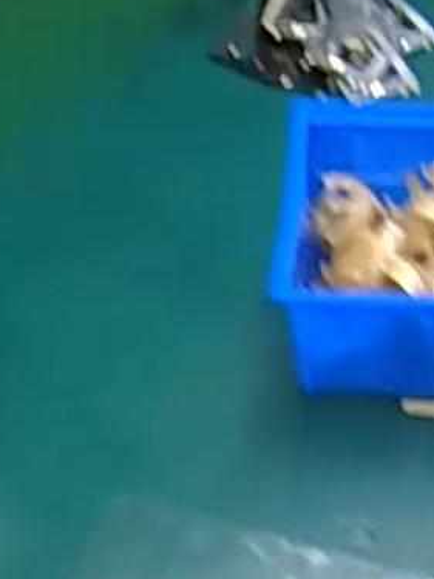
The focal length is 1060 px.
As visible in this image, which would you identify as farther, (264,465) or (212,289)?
(212,289)

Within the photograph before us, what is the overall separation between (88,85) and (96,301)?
0.158 metres

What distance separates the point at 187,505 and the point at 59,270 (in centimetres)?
13.2

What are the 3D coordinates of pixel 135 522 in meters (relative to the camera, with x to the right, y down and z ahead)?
(-0.030, 0.088, 0.403)

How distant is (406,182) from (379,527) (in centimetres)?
14.5

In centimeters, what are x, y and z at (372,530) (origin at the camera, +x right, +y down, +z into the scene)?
(5.8, 8.9, 39.2)

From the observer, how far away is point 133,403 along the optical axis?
1.416 ft

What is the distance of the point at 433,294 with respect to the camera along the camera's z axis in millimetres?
385

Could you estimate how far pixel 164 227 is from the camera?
499mm

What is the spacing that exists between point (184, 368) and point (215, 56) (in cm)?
20.8

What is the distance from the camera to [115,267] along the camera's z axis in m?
0.482

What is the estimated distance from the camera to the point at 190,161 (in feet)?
1.750

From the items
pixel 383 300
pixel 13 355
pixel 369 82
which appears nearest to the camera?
pixel 383 300

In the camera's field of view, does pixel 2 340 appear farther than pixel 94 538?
Yes

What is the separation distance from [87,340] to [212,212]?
0.304ft

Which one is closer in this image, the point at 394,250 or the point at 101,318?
the point at 394,250

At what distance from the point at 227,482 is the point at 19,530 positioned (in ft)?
0.260

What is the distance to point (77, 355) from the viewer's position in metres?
0.447

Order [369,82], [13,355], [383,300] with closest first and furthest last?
1. [383,300]
2. [13,355]
3. [369,82]

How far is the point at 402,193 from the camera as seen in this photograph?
446 mm

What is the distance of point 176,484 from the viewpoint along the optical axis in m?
0.411

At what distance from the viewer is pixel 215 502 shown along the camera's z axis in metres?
0.407

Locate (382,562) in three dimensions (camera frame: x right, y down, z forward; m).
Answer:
(0.060, 0.099, 0.384)
